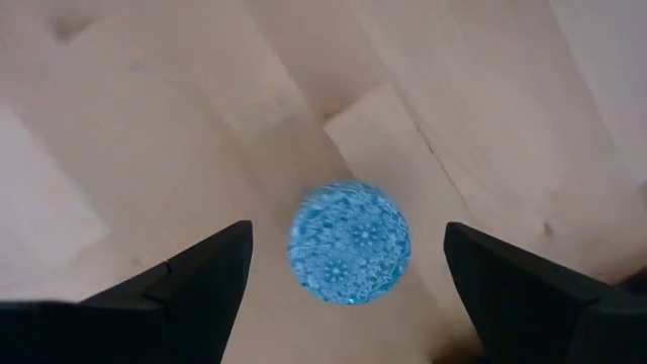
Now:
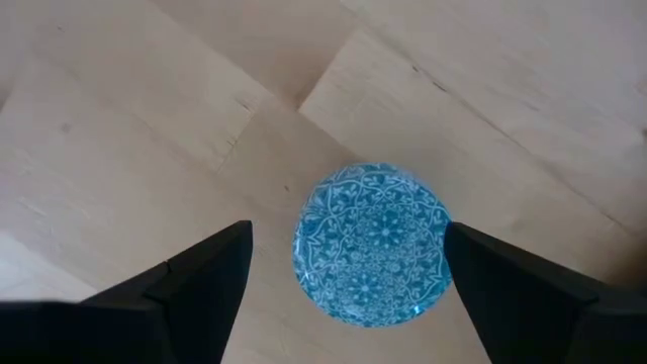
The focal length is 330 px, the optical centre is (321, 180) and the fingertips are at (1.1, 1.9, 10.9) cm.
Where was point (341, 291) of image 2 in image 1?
[318, 268]
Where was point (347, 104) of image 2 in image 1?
[361, 135]
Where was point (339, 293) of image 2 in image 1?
[316, 269]
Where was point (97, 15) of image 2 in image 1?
out of view
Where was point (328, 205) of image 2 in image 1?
[331, 202]
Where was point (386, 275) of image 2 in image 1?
[354, 265]
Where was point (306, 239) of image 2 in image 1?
[307, 221]
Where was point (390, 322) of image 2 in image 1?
[344, 301]
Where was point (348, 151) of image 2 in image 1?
[348, 168]
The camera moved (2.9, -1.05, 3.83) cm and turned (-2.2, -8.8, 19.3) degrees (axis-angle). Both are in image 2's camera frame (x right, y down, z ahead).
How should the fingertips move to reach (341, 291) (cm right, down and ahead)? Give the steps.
Same point in image 1: (318, 268)
Lens distortion: small
With the camera's turn undone = (318, 268) rotated by (2.2, 8.8, -19.3) degrees = (395, 244)
Shift in x = 395 - 341 = 54 px
Pixels from centre = 395 - 321 = 74 px
Depth = (focal length * move right - pixels from centre * move ahead) / shift = (330 * 2.9 - 74 * 3.83) / 54 = (957 - 283.42) / 54 = 673.58 / 54 = 12.5 cm
Right of the camera = (x - centre x) * depth / focal length = (341 - 321) * 12.5 / 330 = 0.8 cm
Down from the camera = (y - centre y) * depth / focal length = (291 - 180) * 12.5 / 330 = 4.2 cm
From the fingertips = (right, down, depth) - fingertips = (0.8, 4.2, 12.5) - (1.1, 1.9, 10.9) = (-0.3, 2.3, 1.6) cm
Would the fingertips close on that exact spot? no
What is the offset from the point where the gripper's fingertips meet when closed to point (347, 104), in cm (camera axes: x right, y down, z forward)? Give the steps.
Same point in image 1: (361, 135)
Lens distortion: small
With the camera's turn undone = (361, 135) rotated by (2.2, 8.8, -19.3) degrees = (393, 101)
Shift in x = 393 - 347 = 46 px
Pixels from centre = 393 - 321 = 72 px
Depth = (focal length * move right - pixels from centre * move ahead) / shift = (330 * 2.9 - 72 * 3.83) / 46 = (957 - 275.76) / 46 = 681.24 / 46 = 14.8 cm
Right of the camera = (x - centre x) * depth / focal length = (347 - 321) * 14.8 / 330 = 1.2 cm
Down from the camera = (y - centre y) * depth / focal length = (104 - 180) * 14.8 / 330 = -3.4 cm
From the fingertips = (right, down, depth) - fingertips = (1.2, -3.4, 14.8) - (1.1, 1.9, 10.9) = (0.1, -5.3, 3.9) cm
Would the fingertips close on that exact spot? no
